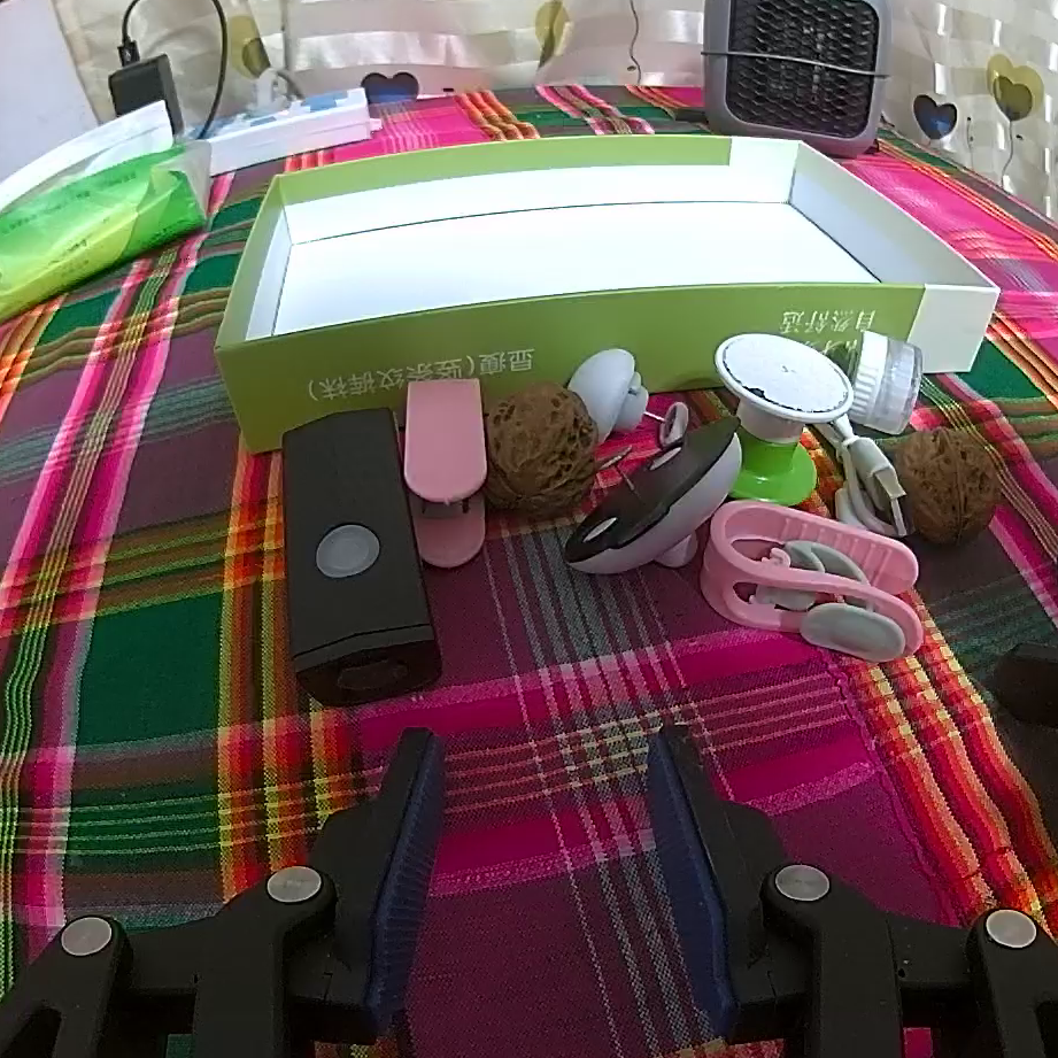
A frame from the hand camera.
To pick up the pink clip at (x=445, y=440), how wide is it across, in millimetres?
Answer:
Around 17 millimetres across.
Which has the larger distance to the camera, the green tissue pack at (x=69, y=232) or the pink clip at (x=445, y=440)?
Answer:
The green tissue pack is more distant.
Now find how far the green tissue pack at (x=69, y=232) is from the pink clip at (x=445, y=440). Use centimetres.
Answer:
Around 27.5 centimetres.
